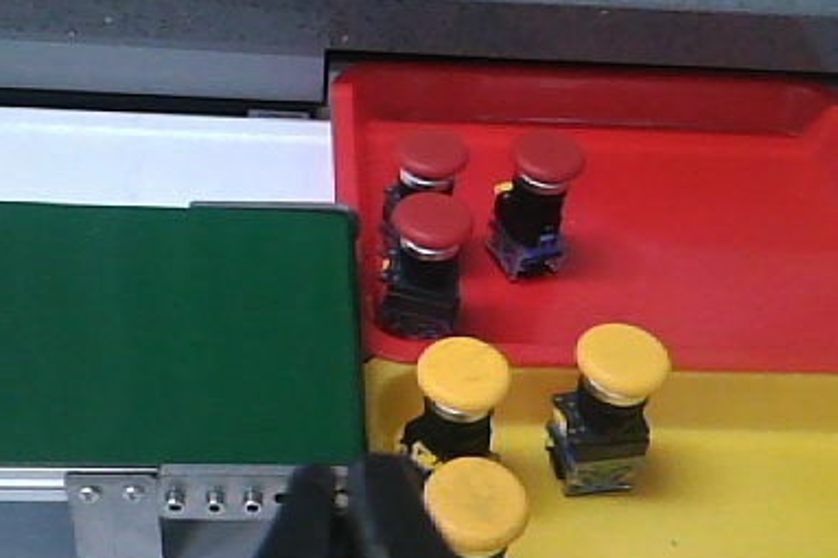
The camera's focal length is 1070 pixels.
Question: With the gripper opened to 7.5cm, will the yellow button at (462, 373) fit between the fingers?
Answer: Yes

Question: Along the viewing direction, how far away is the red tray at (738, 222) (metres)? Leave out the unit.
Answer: 0.625

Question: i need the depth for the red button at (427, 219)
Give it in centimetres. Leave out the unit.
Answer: 49.5

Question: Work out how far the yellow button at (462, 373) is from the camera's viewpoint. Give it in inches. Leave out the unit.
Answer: 16.8

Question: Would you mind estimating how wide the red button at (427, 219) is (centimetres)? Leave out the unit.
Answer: 3.6

